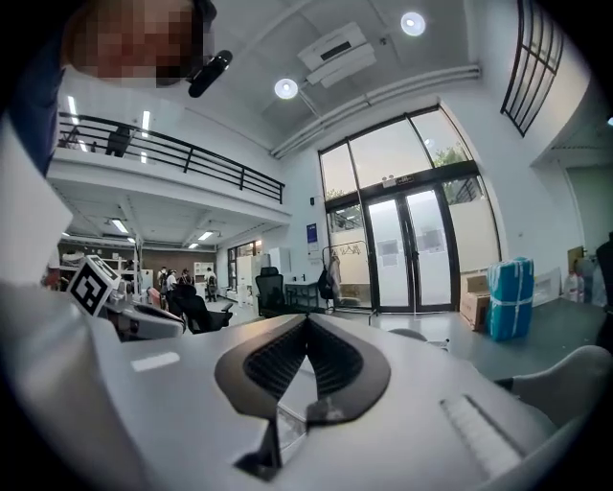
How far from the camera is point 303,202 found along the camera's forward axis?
364.2cm

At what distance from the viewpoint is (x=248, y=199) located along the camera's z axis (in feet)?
9.377

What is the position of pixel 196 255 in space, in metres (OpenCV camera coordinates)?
(-5.111, 0.565, 5.582)

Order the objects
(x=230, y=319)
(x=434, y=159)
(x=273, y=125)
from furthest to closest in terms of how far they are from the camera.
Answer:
(x=273, y=125) > (x=230, y=319) > (x=434, y=159)

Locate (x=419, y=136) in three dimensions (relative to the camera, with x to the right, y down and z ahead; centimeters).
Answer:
(228.3, -221.9, 216.7)

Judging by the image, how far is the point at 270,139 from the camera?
3820mm

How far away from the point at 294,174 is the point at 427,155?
3.290 meters

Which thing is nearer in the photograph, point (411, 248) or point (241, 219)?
point (411, 248)

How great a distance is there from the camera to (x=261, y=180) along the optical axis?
336.9cm

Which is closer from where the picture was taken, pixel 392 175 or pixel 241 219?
pixel 392 175

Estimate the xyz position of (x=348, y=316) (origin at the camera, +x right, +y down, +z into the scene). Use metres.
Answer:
(0.773, 1.477, 2.658)

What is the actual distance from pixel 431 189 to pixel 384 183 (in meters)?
0.926

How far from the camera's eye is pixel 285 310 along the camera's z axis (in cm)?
218.5

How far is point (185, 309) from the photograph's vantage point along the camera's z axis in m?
1.276

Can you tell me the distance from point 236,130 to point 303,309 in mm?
4804

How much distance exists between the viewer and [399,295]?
2419 millimetres

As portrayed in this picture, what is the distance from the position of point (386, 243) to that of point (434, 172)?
1.675m

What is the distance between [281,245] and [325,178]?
2167mm

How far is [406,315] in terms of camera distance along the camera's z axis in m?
2.245

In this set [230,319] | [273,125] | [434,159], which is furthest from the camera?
[273,125]

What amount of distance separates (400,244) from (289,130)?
176.93 inches

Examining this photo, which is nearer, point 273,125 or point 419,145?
point 419,145

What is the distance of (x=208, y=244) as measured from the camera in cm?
576.2
